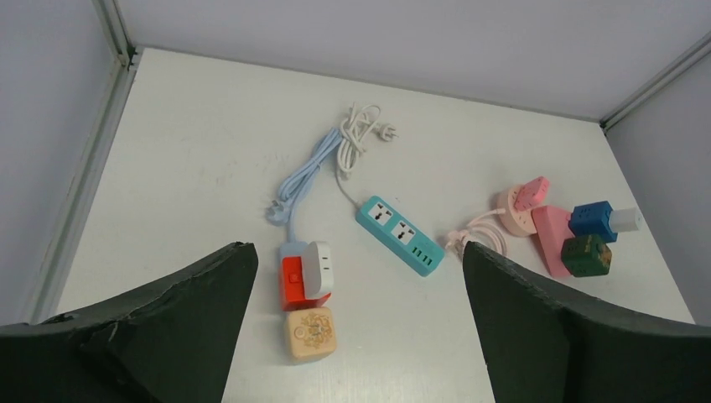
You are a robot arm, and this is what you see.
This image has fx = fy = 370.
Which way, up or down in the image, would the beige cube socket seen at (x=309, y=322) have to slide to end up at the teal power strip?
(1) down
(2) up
(2) up
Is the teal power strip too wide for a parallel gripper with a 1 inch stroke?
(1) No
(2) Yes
(2) Yes
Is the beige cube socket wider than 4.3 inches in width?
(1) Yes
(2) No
(2) No
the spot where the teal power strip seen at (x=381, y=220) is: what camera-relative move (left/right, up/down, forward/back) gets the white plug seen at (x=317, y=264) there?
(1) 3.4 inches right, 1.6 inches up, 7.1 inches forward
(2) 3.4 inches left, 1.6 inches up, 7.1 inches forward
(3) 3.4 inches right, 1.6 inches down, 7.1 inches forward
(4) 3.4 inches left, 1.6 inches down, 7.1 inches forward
(1) 3.4 inches right, 1.6 inches up, 7.1 inches forward
